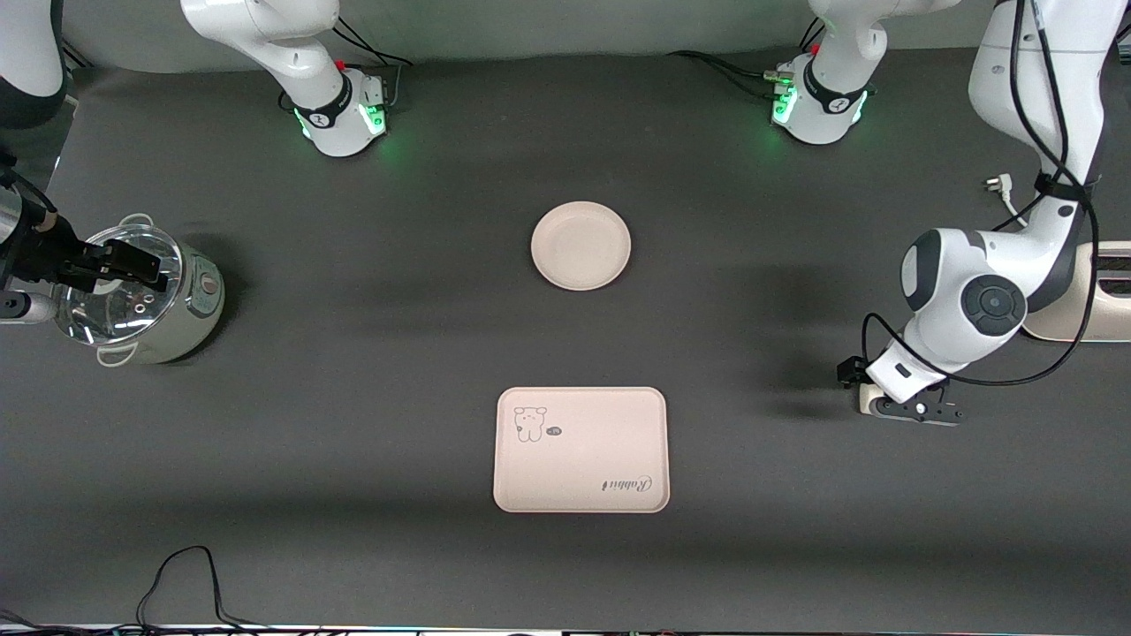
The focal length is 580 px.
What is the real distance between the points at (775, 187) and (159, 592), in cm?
135.8
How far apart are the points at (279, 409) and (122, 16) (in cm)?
94.1
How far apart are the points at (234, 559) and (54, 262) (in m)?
0.625
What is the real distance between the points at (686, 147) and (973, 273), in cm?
69.1
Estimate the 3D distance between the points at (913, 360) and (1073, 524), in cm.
50.2
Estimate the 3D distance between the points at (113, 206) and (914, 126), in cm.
173.7
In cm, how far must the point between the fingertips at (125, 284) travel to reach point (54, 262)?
12.8
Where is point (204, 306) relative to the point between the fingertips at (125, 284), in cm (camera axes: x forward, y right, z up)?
38.3, -14.4, -1.8
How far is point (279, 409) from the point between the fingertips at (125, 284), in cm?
42.8
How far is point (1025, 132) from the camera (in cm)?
62.5
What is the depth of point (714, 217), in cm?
117.5
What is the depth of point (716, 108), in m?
1.268
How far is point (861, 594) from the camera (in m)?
0.927
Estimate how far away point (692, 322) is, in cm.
109.9
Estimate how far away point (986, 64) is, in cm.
61.7
